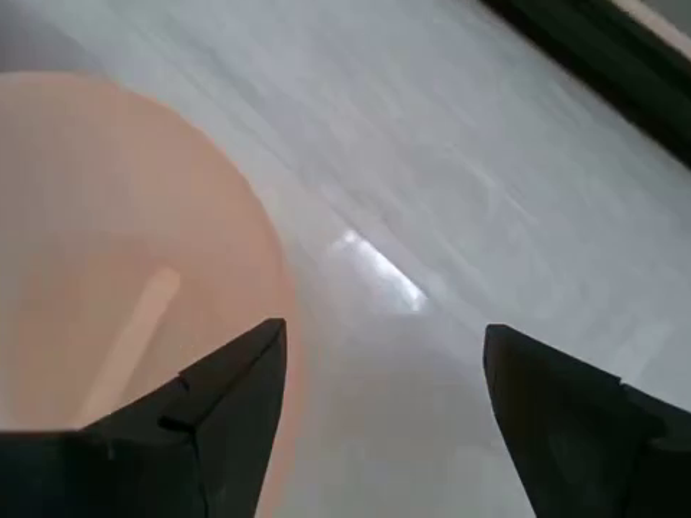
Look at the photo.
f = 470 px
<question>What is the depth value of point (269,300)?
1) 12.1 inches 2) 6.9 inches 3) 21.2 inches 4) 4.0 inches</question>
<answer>2)</answer>
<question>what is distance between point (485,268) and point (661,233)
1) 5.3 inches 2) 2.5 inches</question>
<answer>2)</answer>
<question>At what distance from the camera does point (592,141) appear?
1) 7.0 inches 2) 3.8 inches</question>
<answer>1)</answer>
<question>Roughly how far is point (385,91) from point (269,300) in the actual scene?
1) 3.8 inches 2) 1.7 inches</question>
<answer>1)</answer>
